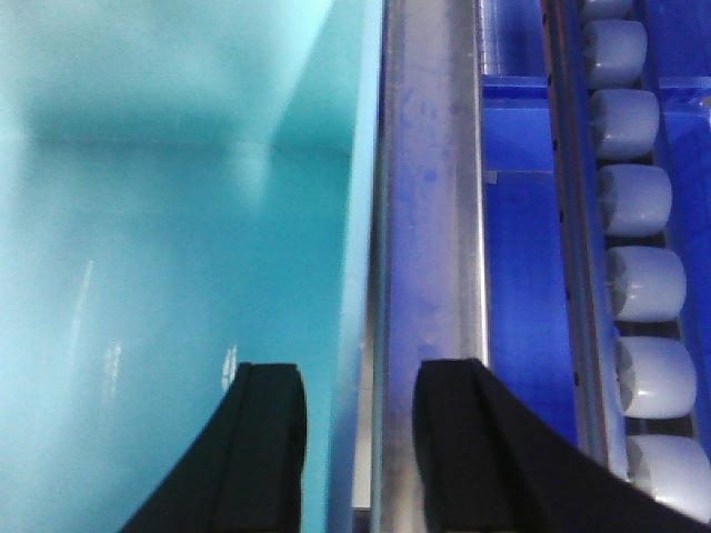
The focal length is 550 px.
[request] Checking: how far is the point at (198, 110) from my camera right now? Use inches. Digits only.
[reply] 8.4
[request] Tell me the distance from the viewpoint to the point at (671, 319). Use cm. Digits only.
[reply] 21.7
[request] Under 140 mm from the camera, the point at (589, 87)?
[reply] No.
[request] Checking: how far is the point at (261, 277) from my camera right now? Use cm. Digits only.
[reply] 21.3
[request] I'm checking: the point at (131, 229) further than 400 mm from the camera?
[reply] No.
